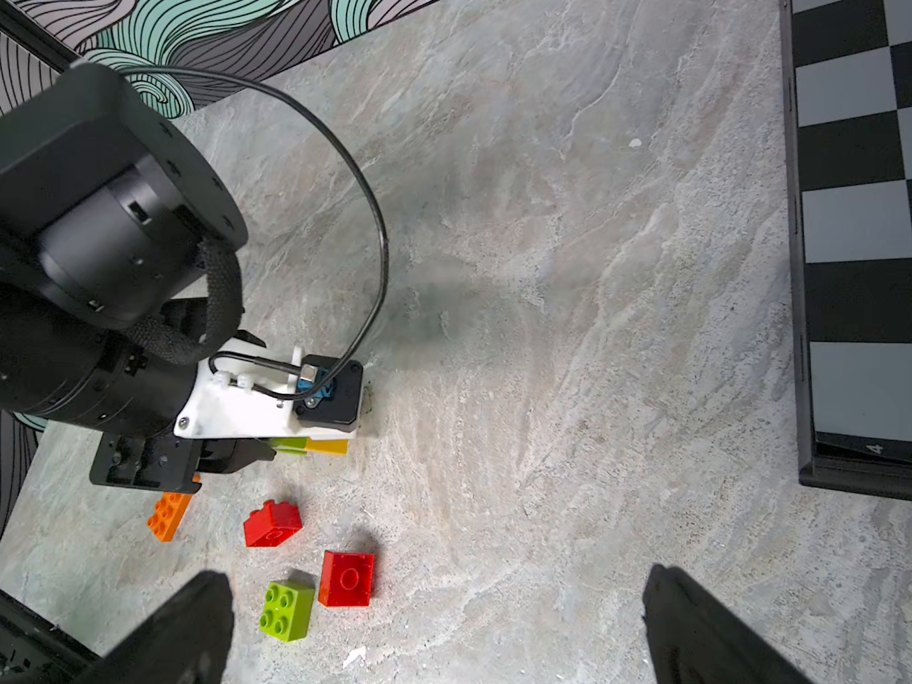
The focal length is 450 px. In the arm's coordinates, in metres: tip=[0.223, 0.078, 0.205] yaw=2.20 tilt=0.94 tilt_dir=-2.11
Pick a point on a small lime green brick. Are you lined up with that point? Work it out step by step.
Small lime green brick: at (285, 612)
Where the gripper would land if lowered vertically: (596, 552)
Gap right in the image: about -0.224 m
Gap up in the image: about -0.045 m
Image right, in the arm's axes = (cos(yaw), sin(yaw)) = (cos(2.20), sin(2.20)) = (-0.589, 0.808)
Image up, in the arm's axes = (-sin(yaw), cos(yaw)) = (-0.808, -0.589)
Move = gap right * image right + gap up * image up = -0.224 * (-0.589, 0.808) + (-0.045) * (-0.808, -0.589) = (0.168, -0.154) m
New position = tip + move = (0.223, 0.078) + (0.168, -0.154) = (0.391, -0.076) m
Distance to move = sqrt(0.168^2 + (-0.154)^2) = 0.228 m
Lined up (within 0.02 m)? 0.228 >= 0.02, so no
